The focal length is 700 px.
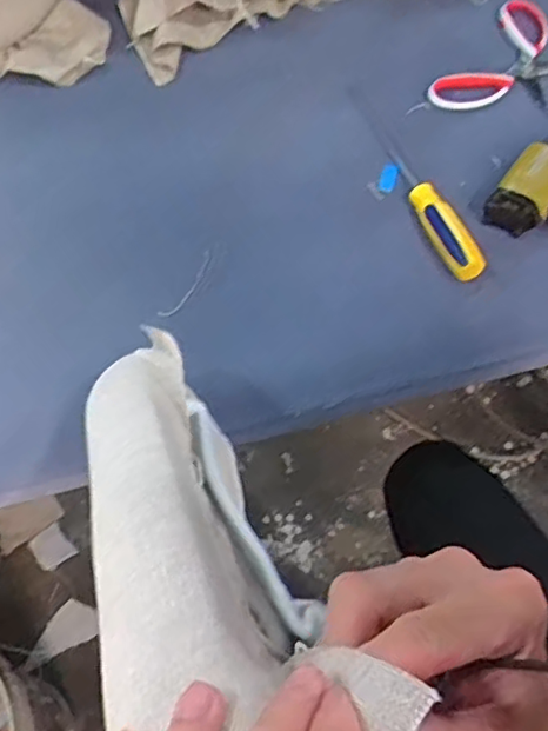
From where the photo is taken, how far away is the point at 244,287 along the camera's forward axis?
764mm

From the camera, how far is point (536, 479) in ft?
4.307

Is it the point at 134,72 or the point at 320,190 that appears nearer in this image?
the point at 320,190

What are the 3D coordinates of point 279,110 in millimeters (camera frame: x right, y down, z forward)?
(6, -286, 785)

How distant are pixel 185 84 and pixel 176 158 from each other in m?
0.092

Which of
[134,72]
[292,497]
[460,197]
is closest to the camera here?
[460,197]

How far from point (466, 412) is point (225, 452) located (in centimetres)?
85.0

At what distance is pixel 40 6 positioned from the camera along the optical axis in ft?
2.902

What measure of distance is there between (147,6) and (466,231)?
0.483m

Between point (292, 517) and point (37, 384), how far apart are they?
2.597 ft

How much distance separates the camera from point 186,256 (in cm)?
72.6

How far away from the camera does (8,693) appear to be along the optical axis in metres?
0.914

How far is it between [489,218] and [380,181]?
0.122 meters

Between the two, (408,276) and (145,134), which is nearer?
(408,276)

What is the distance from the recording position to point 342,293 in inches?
29.08

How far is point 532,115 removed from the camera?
2.507ft

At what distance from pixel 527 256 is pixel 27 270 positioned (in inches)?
19.53

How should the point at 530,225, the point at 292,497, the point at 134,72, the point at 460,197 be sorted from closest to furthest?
the point at 530,225, the point at 460,197, the point at 134,72, the point at 292,497

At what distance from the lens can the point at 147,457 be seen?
0.386m

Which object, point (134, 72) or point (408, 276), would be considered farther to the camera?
point (134, 72)

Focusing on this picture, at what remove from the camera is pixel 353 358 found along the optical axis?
73.8 centimetres

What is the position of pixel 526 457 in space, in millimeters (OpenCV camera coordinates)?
(467, 170, 1326)

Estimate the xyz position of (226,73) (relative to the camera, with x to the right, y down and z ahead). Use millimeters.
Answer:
(-55, -334, 799)
